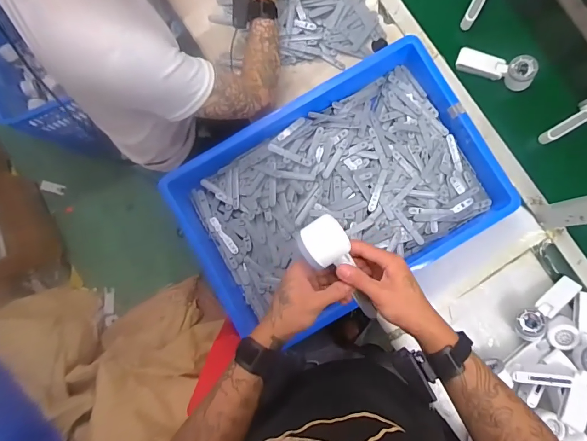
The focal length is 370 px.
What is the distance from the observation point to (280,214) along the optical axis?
0.76 metres

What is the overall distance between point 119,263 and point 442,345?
136.0 centimetres

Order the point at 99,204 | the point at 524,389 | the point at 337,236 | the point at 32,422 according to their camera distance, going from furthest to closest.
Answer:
the point at 99,204
the point at 32,422
the point at 524,389
the point at 337,236

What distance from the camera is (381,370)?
0.50m

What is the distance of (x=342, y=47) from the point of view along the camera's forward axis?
0.81 m

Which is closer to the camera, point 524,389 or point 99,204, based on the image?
point 524,389

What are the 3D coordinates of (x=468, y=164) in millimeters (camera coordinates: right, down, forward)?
(369, -118, 735)

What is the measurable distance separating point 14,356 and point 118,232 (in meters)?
0.49

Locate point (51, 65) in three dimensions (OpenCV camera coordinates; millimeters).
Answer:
(-384, -249, 628)

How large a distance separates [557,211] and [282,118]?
619 mm

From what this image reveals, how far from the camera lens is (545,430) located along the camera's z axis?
15.40 inches

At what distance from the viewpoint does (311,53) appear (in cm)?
81.5

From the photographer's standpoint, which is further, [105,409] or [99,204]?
[99,204]

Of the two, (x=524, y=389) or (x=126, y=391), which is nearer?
(x=524, y=389)

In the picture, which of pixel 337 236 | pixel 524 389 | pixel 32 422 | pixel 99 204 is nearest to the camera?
pixel 337 236

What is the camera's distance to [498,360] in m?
0.71

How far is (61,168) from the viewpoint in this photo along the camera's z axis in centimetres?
146.4

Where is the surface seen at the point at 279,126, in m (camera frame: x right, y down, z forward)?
(-0.026, -0.196, 0.773)

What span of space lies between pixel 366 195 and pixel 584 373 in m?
0.53

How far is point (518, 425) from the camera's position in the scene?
39.3 cm

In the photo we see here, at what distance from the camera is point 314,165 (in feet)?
2.48

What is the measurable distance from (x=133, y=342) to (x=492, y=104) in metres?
1.32

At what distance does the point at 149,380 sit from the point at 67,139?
0.87 meters
